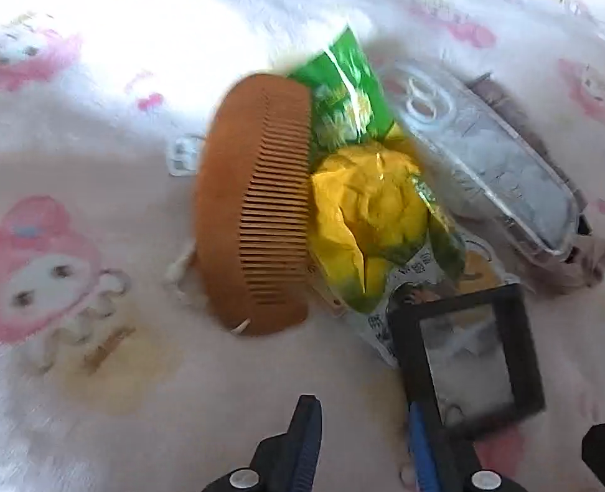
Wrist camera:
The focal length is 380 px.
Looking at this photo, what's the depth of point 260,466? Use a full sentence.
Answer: Point 260,466 lies at roughly 80 mm from the camera.
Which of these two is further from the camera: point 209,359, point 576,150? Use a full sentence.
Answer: Looking at point 209,359 and point 576,150, the one further back is point 576,150.
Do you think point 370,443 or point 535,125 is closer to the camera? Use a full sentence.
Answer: Point 370,443 and point 535,125 differ in depth, and the closer of them is point 370,443.
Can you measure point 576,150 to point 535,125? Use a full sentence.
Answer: In the real scene, point 576,150 and point 535,125 are separated by 45 mm, point to point.
